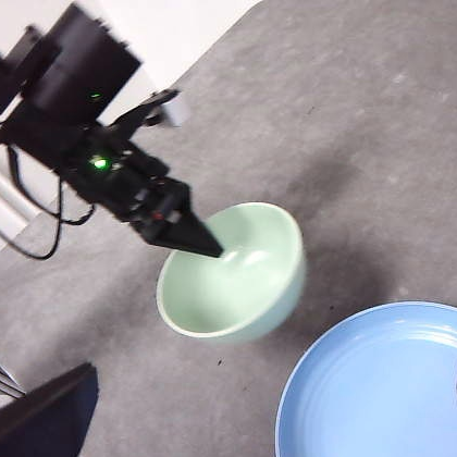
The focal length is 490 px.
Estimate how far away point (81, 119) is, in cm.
35.1
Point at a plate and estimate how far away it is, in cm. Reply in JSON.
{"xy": [410, 414], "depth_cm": 37.6}
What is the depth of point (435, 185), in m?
0.506
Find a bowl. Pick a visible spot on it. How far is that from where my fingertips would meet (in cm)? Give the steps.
Where the fingertips would meet: at (281, 377), depth ≈ 12.3 cm
Bowl: at (237, 278), depth ≈ 45.3 cm
Ahead = object depth - fingertip depth = 45.3 - 12.3 = 33.0 cm
Right of the fingertips ≈ -3.8 cm
Down from the fingertips ≈ -1.3 cm
Straight-line distance = √(ahead² + right² + down²) = √(33.0² + (-3.8)² + (-1.3)²) = 33.2 cm
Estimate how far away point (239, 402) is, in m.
0.443
